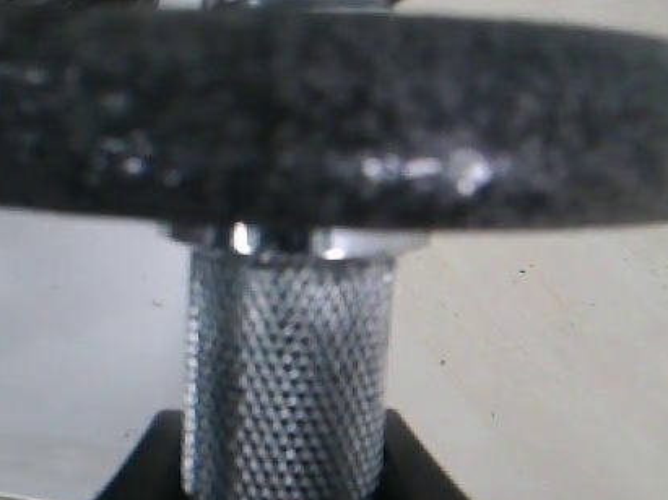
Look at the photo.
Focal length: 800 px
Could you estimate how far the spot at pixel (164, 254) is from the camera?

around 26.2 centimetres

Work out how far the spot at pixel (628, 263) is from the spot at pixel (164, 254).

around 15.2 centimetres

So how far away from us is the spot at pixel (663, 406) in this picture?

around 24.6 centimetres

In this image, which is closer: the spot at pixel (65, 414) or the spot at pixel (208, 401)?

the spot at pixel (208, 401)

